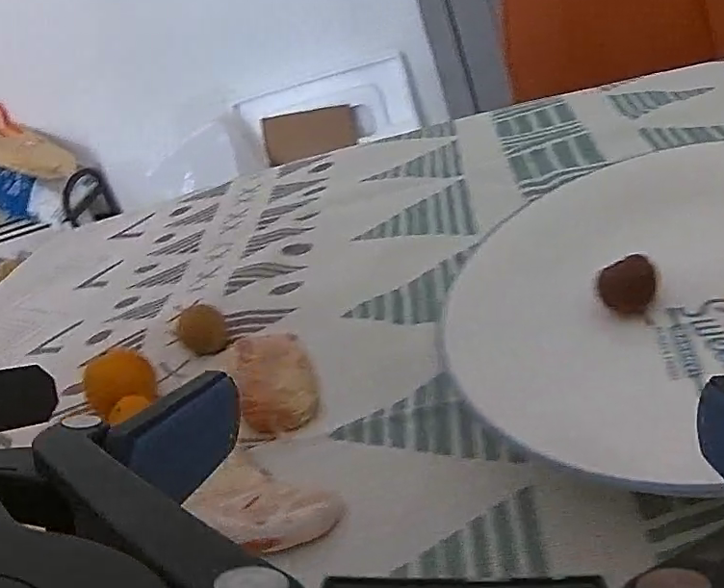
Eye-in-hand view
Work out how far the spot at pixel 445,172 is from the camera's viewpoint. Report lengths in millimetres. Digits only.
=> 466
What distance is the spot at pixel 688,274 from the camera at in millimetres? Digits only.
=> 281
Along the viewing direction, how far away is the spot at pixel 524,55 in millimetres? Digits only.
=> 683
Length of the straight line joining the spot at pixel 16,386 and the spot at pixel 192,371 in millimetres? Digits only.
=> 160
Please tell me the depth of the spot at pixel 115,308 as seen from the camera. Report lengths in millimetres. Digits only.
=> 460
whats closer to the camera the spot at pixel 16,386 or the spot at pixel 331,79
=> spot at pixel 16,386
